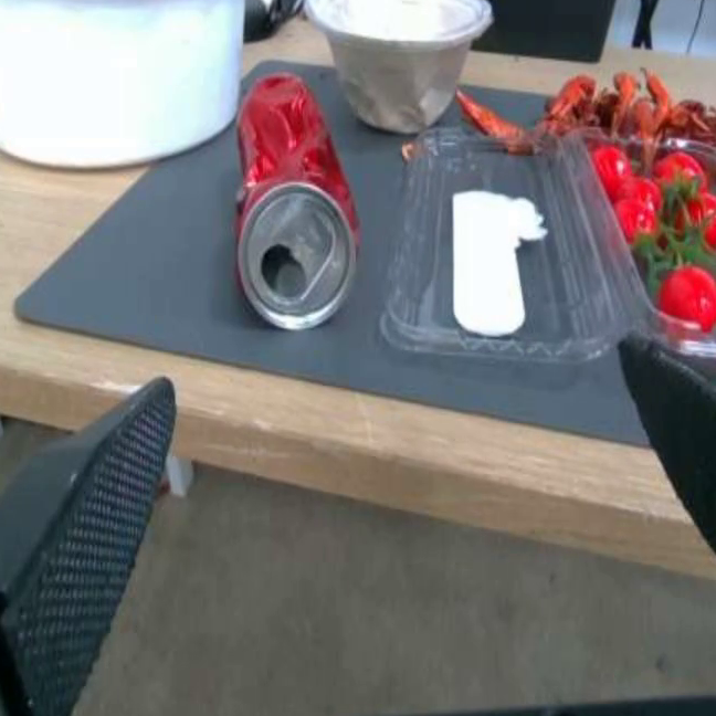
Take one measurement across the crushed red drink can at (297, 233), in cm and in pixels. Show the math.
True size ≈ 13.1 cm
Opposite edges: (297, 77), (297, 329)
Size in pixels = 329 - 77 = 252 px
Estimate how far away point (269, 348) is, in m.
0.248
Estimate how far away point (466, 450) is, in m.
0.211
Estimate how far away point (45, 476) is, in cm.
8.6
